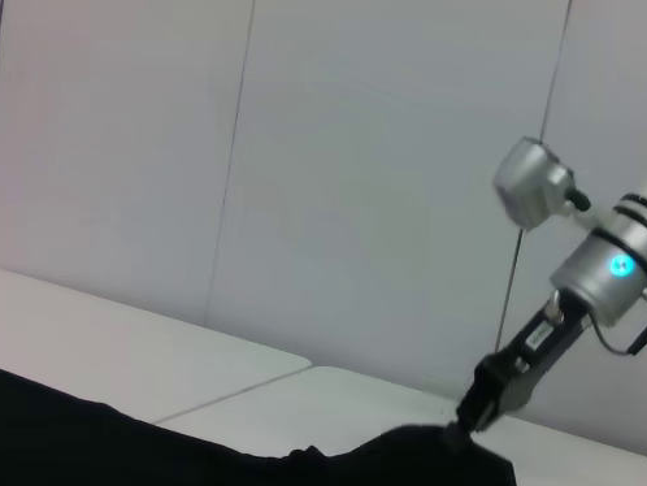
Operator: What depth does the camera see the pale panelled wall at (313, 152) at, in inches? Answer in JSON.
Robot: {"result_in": 37}
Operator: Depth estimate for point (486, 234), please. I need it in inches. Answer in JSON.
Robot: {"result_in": 34}
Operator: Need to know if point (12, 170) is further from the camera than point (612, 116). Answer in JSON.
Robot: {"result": true}
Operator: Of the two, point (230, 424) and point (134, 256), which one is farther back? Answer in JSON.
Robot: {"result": "point (134, 256)"}
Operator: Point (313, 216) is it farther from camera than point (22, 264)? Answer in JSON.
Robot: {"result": false}
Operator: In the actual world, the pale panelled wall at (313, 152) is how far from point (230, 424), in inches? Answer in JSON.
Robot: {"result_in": 15}
